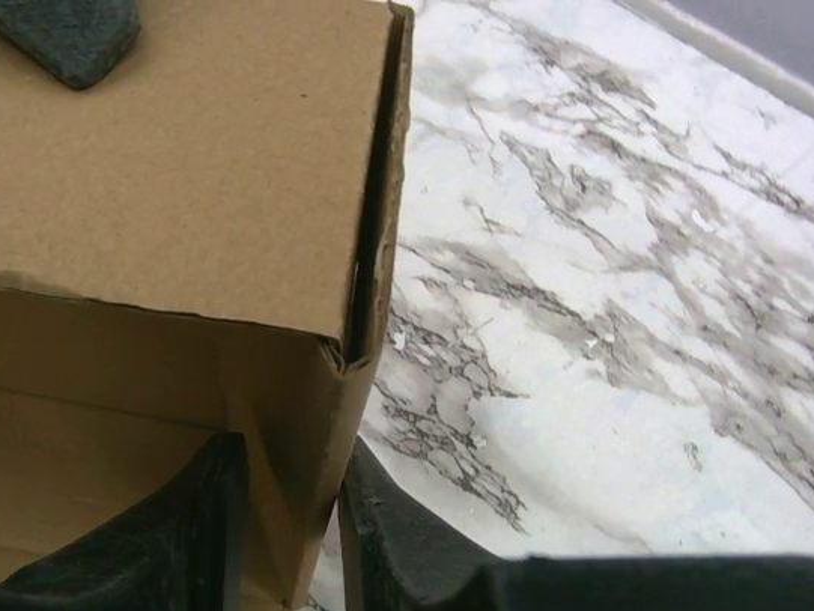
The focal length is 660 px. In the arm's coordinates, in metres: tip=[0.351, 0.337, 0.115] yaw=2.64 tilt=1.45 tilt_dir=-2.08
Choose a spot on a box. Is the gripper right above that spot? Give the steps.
Box: pixel (23, 277)
Where the gripper would land: (289, 447)
Error right in the image: about -0.034 m
Error up in the image: about -0.013 m, after correcting for the viewing angle (in raw pixels, the point is above the landing spot)
Image right, in the arm's axes = (cos(yaw), sin(yaw)) = (cos(2.64), sin(2.64)) = (-0.877, 0.481)
Image up, in the arm's axes = (-sin(yaw), cos(yaw)) = (-0.481, -0.877)
Move = error right * image right + error up * image up = -0.034 * (-0.877, 0.481) + (-0.013) * (-0.481, -0.877) = (0.036, -0.005) m
Goal = tip + move = (0.351, 0.337) + (0.036, -0.005) = (0.387, 0.332) m
Distance to move = sqrt(0.036^2 + (-0.005)^2) = 0.036 m
Lined up (within 0.02 m)? 0.036 >= 0.02, so no
